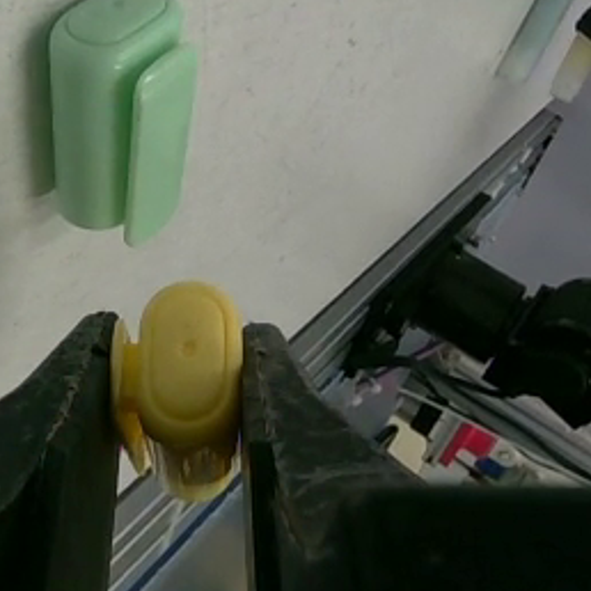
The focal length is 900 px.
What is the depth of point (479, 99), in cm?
46.6
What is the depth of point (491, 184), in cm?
71.3
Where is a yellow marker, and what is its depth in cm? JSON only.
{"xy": [175, 379], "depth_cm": 12.6}
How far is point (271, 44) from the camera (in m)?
0.21
